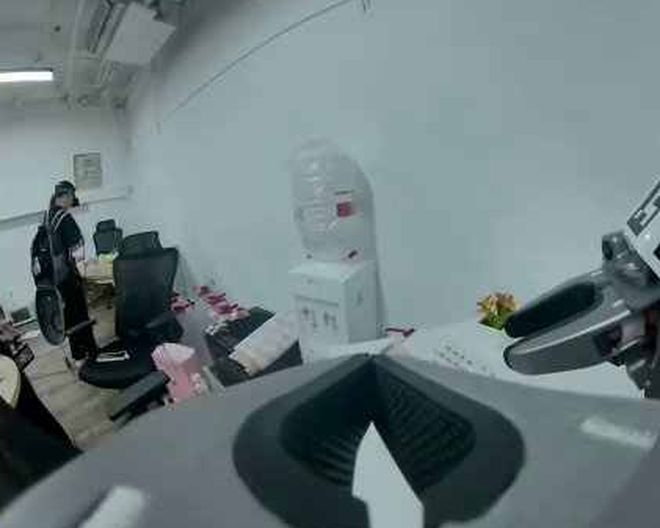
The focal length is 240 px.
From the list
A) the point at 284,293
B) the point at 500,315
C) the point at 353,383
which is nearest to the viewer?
the point at 353,383

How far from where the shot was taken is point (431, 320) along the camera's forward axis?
1032mm

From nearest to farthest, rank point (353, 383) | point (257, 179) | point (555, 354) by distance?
point (353, 383) < point (555, 354) < point (257, 179)

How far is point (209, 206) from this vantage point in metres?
1.830

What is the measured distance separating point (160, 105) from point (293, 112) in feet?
7.156

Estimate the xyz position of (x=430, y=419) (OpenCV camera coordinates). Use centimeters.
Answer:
(3.1, 5.3, 6.8)

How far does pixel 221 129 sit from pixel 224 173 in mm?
322

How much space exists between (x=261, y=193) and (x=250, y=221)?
23.2 centimetres

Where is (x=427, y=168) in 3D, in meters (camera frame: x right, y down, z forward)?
(0.382, -0.380, 0.838)

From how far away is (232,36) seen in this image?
48.12 inches

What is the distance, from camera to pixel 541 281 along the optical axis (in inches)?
27.84

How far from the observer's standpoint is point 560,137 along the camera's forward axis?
1.692 feet

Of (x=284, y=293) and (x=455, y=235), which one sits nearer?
(x=455, y=235)

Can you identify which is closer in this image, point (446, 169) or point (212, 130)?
point (446, 169)

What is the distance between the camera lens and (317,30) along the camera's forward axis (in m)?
0.887

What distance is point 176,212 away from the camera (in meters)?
2.264

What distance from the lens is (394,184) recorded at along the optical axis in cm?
93.9

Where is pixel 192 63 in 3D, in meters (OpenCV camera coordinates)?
(-1.311, -1.725, 1.570)

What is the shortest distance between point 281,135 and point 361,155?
20.67 inches

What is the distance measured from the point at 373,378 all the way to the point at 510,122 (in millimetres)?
967

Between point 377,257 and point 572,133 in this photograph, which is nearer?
point 572,133

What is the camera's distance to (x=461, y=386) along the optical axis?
68 mm

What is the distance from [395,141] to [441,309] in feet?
2.516
